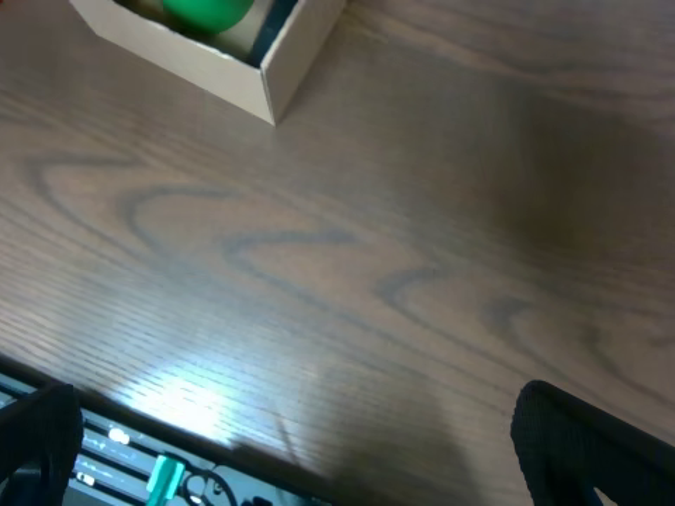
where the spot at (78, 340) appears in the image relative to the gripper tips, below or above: above
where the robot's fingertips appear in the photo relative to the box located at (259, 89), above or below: below
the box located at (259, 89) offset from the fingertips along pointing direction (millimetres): 290
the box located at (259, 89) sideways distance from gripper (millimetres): left: 28
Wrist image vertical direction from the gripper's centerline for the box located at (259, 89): up
